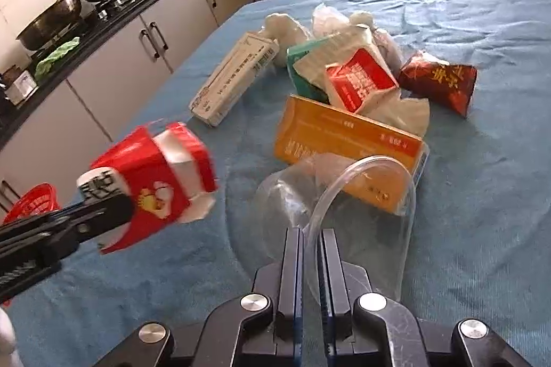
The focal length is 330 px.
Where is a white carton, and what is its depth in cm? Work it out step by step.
Pixel: (252, 52)
Endpoints: (198, 117), (265, 38)
Size in the image = √((265 - 198)² + (117 - 38)²) = 104 px
True size ≈ 11.2 cm
Depth = focal length × true size / size in the image = 330 × 11.2 / 104 = 35.5 cm
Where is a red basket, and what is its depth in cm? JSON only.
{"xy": [39, 201], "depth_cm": 38.2}
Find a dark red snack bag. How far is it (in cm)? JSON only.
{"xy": [432, 78], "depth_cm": 24.2}
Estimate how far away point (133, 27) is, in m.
1.001
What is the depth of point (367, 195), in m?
0.184
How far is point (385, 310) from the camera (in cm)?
7.5
